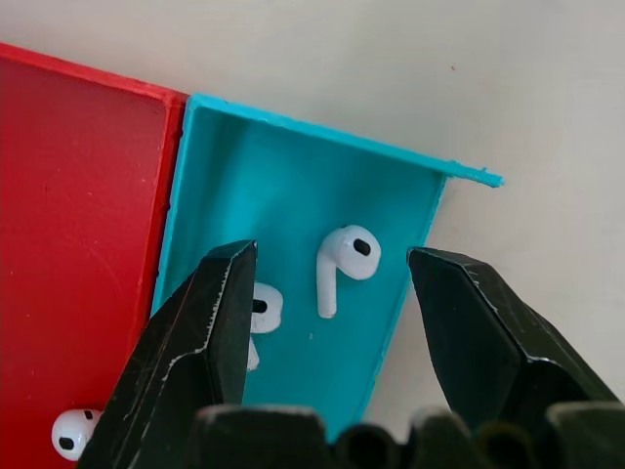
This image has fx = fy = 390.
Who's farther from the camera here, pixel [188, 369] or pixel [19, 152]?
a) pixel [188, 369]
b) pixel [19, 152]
b
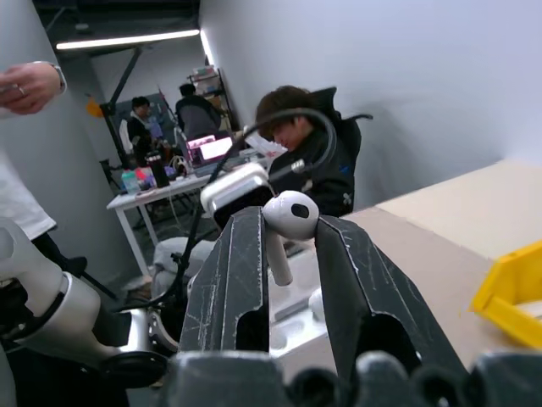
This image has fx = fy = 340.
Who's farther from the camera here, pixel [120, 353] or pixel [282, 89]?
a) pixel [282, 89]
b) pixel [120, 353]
a
